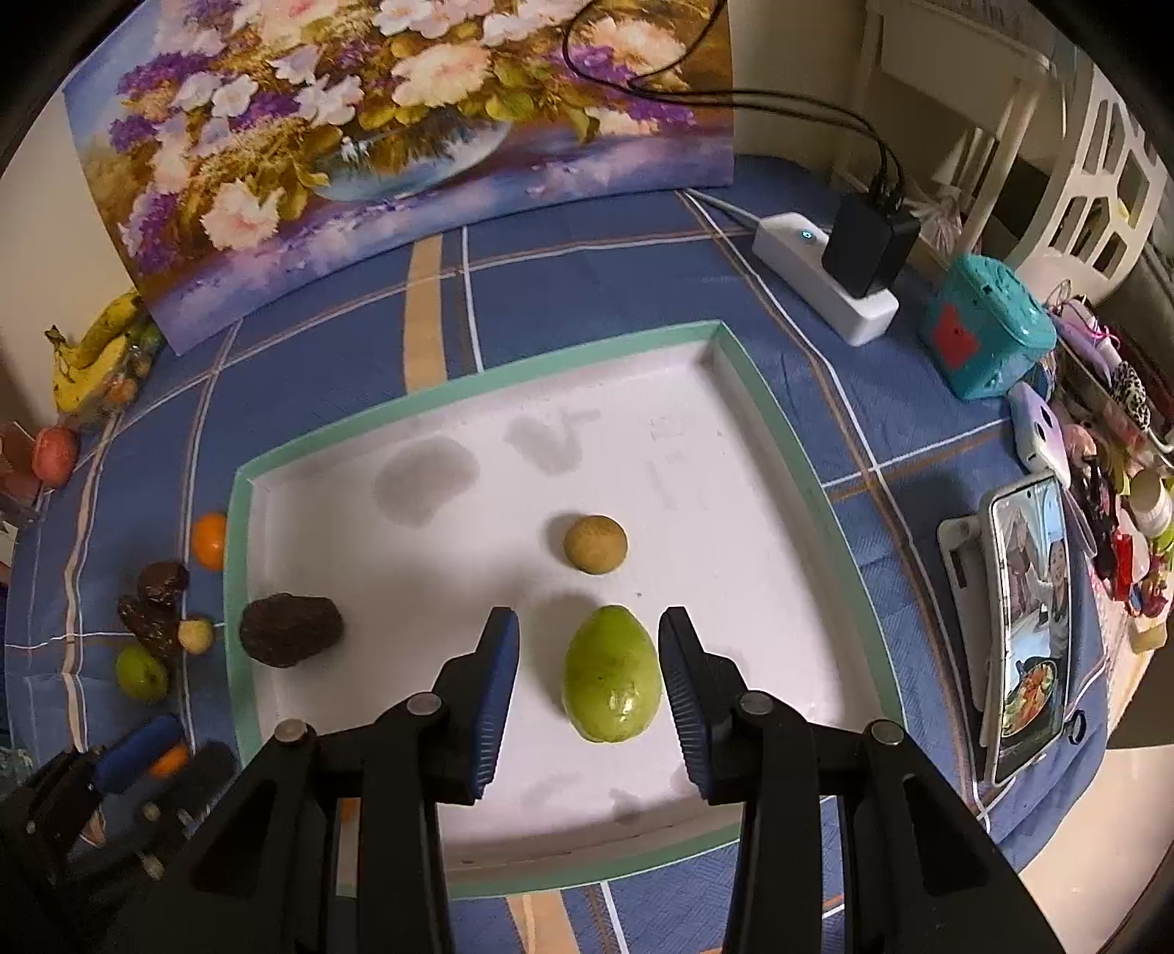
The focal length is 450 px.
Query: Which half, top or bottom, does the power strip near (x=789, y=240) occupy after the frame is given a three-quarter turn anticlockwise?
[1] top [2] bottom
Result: [2]
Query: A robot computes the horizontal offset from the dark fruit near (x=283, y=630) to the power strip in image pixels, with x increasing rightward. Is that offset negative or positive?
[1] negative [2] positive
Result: [2]
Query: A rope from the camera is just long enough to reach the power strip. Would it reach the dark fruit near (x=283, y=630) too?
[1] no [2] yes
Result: [2]
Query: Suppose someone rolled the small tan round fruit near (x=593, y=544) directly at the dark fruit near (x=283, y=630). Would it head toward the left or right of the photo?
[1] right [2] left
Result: [2]
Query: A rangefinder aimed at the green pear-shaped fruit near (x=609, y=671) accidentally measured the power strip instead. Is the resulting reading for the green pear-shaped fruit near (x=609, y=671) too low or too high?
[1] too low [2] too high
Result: [2]
